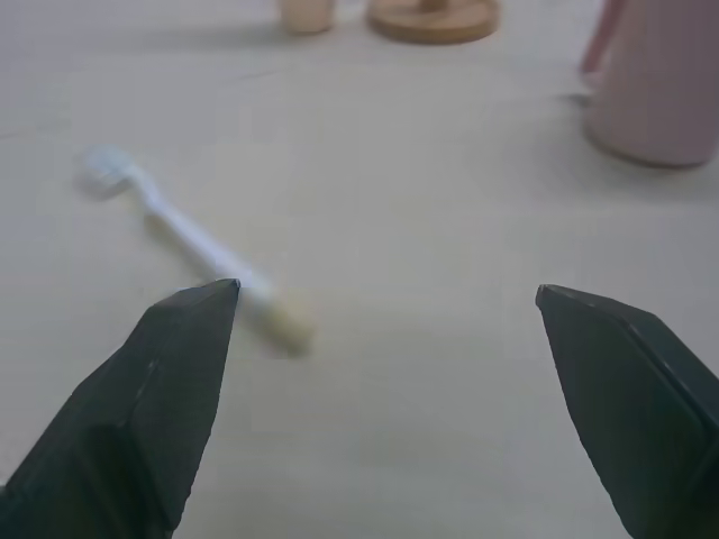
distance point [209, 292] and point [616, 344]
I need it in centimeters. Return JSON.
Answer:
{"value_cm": 7.4}
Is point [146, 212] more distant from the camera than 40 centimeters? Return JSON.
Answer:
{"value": false}
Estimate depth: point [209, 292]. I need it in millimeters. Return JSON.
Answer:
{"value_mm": 88}
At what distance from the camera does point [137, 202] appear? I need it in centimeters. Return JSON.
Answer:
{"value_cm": 22.4}
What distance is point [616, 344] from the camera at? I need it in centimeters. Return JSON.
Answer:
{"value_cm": 7.3}
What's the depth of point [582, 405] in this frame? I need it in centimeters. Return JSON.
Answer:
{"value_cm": 8.2}
